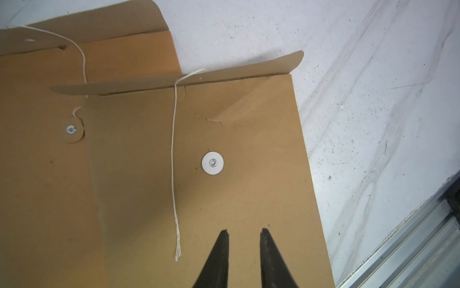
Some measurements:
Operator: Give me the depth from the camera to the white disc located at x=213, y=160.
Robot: 179 millimetres
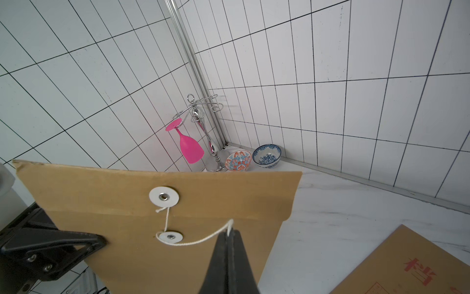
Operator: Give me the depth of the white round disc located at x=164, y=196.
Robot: 144 millimetres
